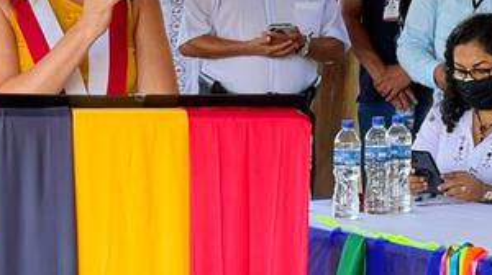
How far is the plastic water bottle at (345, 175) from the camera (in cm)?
473.0
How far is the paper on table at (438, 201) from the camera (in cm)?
496.5
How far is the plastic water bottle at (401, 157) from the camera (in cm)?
485.2
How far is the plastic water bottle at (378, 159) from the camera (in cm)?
480.1
